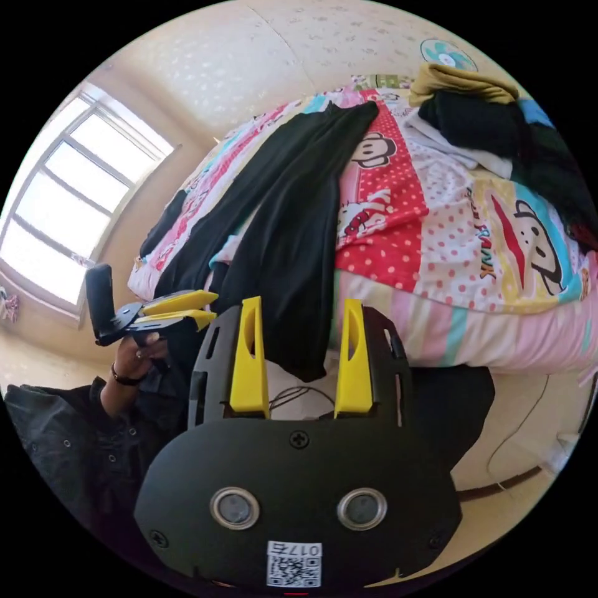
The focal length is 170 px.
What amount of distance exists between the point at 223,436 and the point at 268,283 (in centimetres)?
21.0

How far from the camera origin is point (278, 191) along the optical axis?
0.946 feet

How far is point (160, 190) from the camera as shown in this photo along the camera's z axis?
1064mm

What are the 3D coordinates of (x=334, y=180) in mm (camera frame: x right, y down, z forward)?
(64, -225, 264)

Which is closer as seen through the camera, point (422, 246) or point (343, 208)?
point (422, 246)

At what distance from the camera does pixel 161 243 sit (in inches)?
24.28

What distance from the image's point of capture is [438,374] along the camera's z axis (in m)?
0.17

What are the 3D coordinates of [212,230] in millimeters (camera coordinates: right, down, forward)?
(-195, -171, 346)

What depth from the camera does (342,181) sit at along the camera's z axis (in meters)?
0.26

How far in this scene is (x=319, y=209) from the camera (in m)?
0.25

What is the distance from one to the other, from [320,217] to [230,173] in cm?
56.7

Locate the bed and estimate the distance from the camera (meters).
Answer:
(435,249), 0.156 meters

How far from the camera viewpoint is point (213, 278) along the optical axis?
0.30 meters

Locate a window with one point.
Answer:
[69,193]

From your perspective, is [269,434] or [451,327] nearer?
[269,434]

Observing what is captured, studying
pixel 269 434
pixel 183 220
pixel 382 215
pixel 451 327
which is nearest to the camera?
pixel 269 434

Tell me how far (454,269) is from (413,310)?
0.07m

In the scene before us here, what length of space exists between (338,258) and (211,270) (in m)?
0.25

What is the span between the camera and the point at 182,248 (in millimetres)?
365
